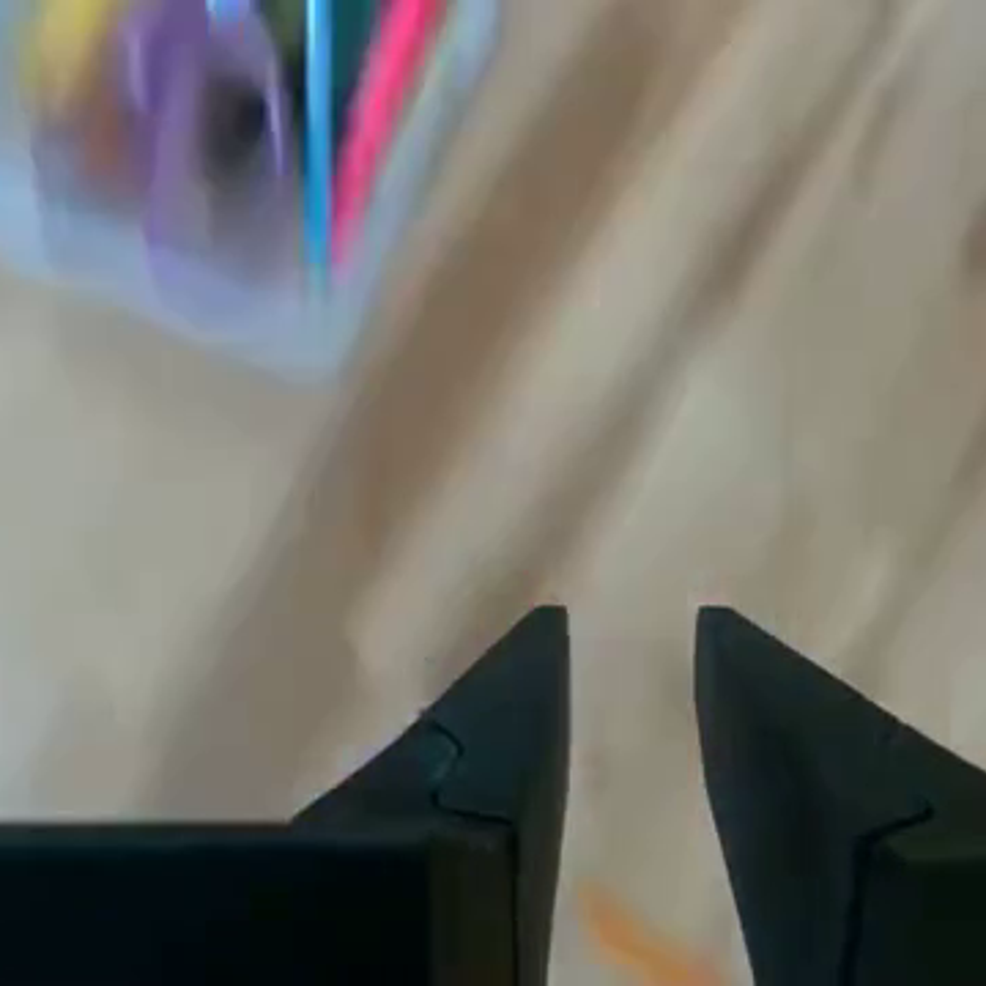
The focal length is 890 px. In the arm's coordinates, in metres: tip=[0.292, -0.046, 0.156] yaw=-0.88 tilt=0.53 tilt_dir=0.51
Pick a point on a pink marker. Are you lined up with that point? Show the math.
Pink marker: pixel (376, 108)
Spot straight below the gripper: (544, 657)
Offset right in the picture: about -0.054 m
Offset up in the picture: about 0.170 m
Picture right, in the arm's axes = (cos(yaw), sin(yaw)) = (cos(-0.88), sin(-0.88)) = (0.637, -0.771)
Picture up, in the arm's axes = (-sin(yaw), cos(yaw)) = (0.771, 0.637)
Move = offset right * picture right + offset up * picture up = -0.054 * (0.637, -0.771) + 0.170 * (0.771, 0.637) = (0.097, 0.150) m
Goal = tip + move = (0.292, -0.046) + (0.097, 0.150) = (0.389, 0.104) m
Length of the move = sqrt(0.097^2 + 0.150^2) = 0.179 m
Lined up (within 0.02 m)? 0.179 >= 0.02, so no
